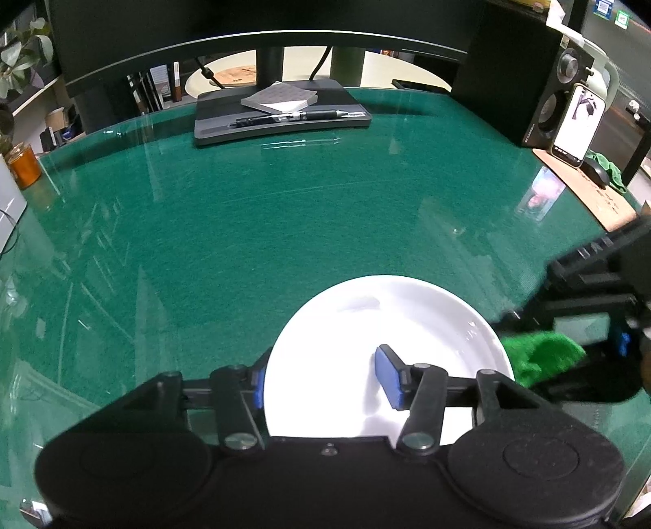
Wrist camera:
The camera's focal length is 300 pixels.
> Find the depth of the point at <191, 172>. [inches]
10.8
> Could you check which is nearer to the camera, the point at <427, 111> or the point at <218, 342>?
point at <218, 342>
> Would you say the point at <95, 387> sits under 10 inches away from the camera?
Yep
